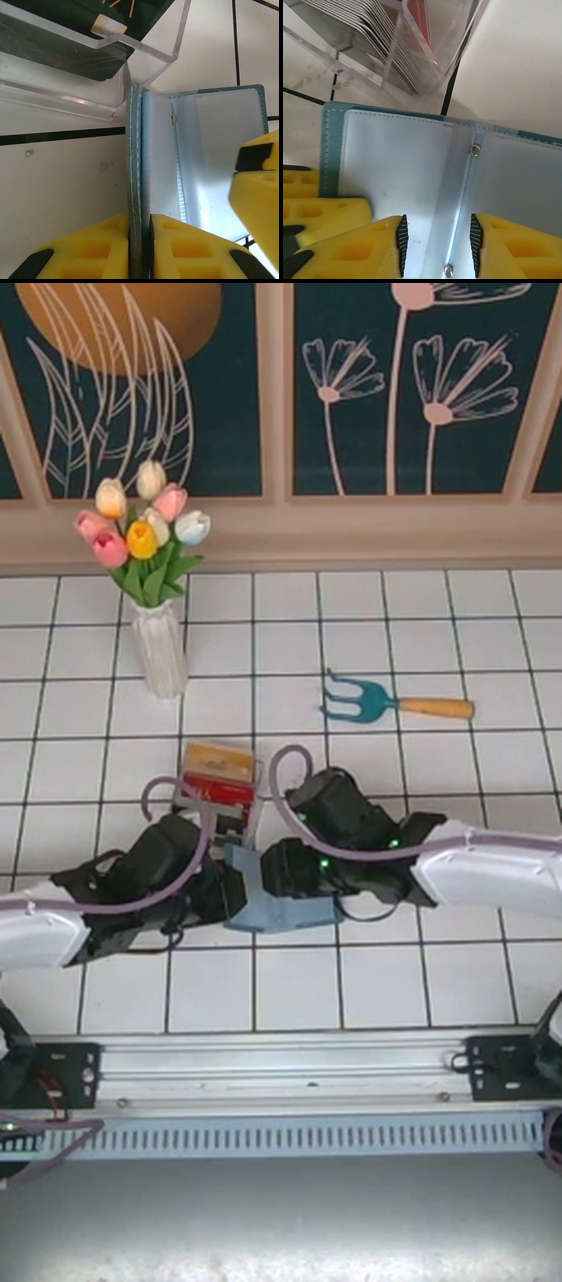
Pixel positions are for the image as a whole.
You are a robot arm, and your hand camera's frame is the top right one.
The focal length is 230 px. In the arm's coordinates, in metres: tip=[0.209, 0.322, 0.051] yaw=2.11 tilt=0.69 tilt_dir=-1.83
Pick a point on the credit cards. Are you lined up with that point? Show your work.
Credit cards: pixel (385, 40)
Going straight down, the gripper lands at: (469, 207)
Error right in the picture ≈ -0.021 m
Error up in the picture ≈ 0.079 m
Picture right, in the arm's axes = (cos(yaw), sin(yaw)) = (cos(2.11), sin(2.11)) = (-0.513, 0.858)
Picture up, in the arm's axes = (-sin(yaw), cos(yaw)) = (-0.858, -0.513)
Move = error right × picture right + error up × picture up = -0.021 × (-0.513, 0.858) + 0.079 × (-0.858, -0.513) = (-0.057, -0.059) m
Goal = tip + move = (0.209, 0.322) + (-0.057, -0.059) = (0.152, 0.263) m
Length of the move = √((-0.057)² + (-0.059)²) = 0.082 m
Lined up (within 0.02 m)? 0.082 ≥ 0.02, so no
